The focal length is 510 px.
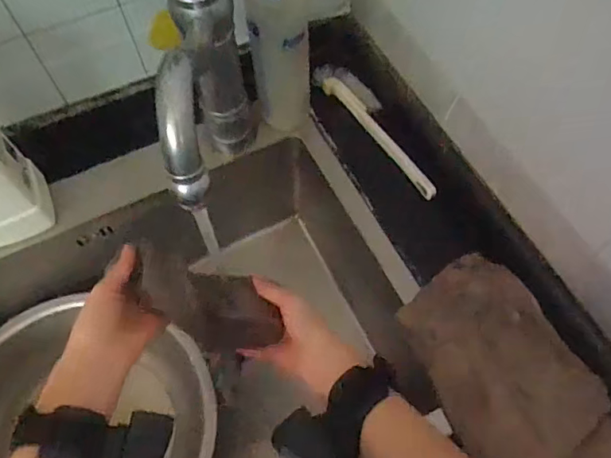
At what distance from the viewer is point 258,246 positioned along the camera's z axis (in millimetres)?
757

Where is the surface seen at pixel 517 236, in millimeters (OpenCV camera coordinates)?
(217, 8, 524)

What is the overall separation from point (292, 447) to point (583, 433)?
0.265m

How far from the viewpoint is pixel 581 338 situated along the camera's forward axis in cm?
48.8

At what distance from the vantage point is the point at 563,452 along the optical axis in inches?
17.72

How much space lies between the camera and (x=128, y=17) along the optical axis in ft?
1.805

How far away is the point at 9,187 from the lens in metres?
0.509

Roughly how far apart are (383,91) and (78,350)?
1.492 ft

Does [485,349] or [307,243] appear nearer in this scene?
[485,349]

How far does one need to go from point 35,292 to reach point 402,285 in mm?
451

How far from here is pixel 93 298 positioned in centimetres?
39.5

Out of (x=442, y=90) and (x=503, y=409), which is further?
(x=442, y=90)

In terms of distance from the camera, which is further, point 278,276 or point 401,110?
point 278,276

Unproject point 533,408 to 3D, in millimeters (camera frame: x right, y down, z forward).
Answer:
(205, 162, 462)

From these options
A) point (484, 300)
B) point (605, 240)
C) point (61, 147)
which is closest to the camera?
point (605, 240)

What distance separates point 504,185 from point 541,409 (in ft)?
0.703

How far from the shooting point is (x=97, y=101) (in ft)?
1.983

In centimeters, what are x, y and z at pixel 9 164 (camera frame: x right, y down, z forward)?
(-29.4, -6.5, 51.0)

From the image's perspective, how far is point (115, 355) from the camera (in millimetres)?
387

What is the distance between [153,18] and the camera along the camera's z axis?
0.562 metres

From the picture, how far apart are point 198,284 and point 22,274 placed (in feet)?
1.027

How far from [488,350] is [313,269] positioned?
1.076ft

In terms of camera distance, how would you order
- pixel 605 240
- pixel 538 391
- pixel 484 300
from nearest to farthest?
pixel 605 240 → pixel 538 391 → pixel 484 300
